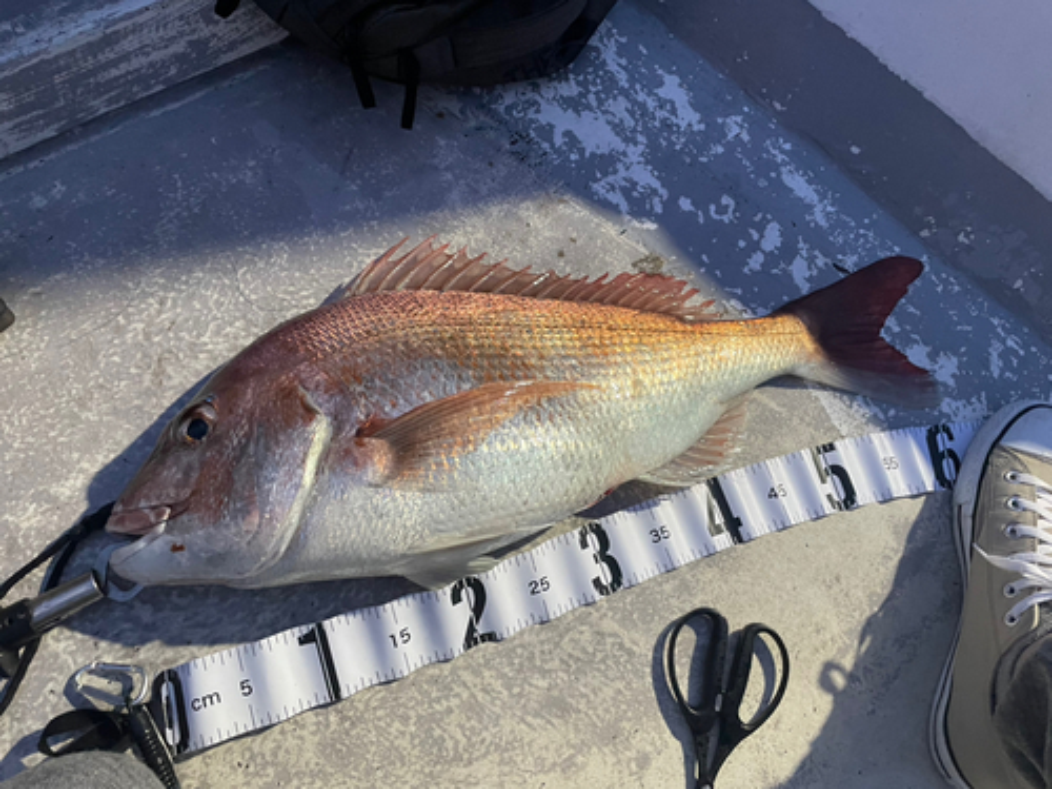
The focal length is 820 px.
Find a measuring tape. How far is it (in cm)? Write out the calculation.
Pixel: (539, 581)
Endpoints: (160, 720), (975, 430)
Apparent size = sqrt((975 - 160)**2 + (720 - 430)**2) = 865 px
Physical size ~ 63.0 cm
Distance from the camera = focal length * physical size / apparent size = 820 * 63.0 / 865 = 59.7 cm
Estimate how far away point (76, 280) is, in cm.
62.6
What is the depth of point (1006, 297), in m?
0.75
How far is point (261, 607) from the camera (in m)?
0.57
